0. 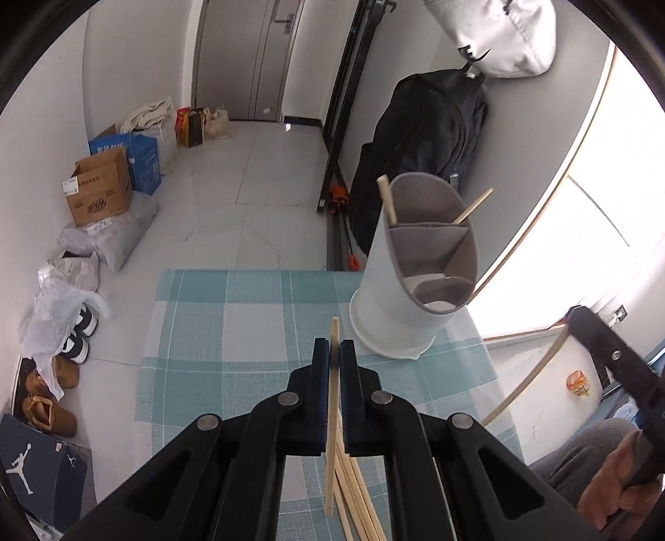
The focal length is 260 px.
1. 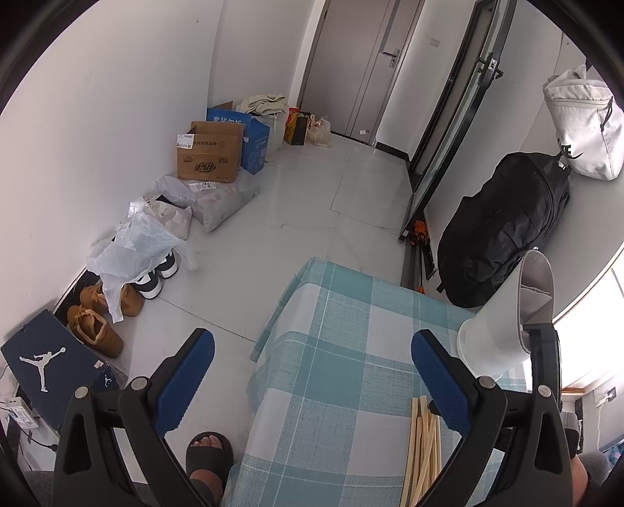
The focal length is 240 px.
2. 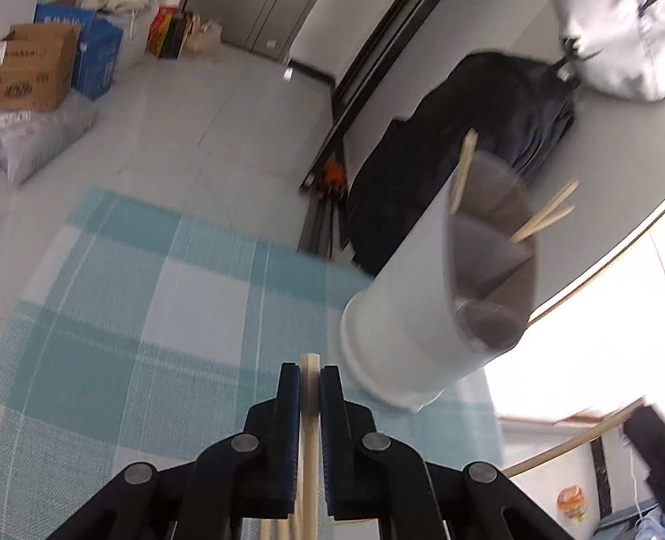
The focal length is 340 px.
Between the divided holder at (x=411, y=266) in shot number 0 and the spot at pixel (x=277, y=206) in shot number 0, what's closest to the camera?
The divided holder at (x=411, y=266) in shot number 0.
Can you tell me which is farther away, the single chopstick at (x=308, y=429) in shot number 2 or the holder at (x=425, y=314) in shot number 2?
The holder.
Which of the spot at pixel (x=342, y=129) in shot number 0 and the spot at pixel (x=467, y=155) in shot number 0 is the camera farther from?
The spot at pixel (x=342, y=129) in shot number 0.
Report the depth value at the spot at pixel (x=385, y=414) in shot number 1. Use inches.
About 8.8 inches.
